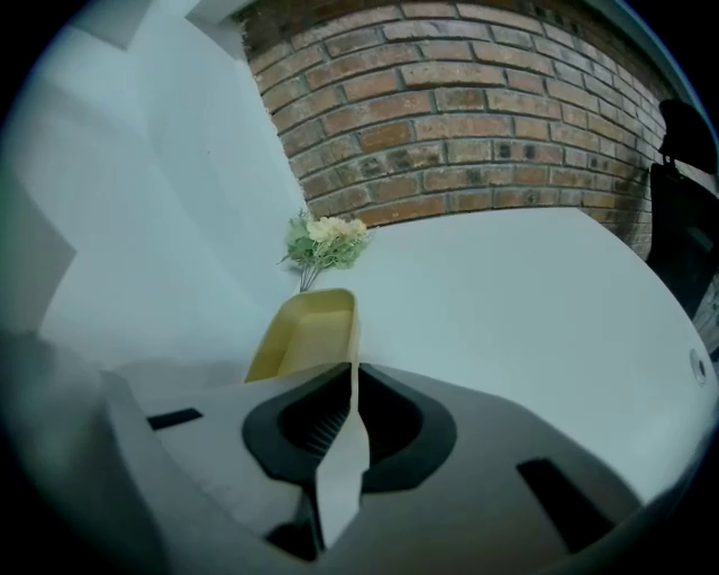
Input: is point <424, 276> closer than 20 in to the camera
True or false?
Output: True.
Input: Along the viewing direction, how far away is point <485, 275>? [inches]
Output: Approximately 8.9 in.
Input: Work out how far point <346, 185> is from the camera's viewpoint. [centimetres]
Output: Approximately 37.8 cm.
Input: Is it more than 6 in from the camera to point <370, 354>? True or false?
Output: True.
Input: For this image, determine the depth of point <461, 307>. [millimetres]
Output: Approximately 202 mm.
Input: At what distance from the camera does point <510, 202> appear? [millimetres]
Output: Approximately 332 mm.
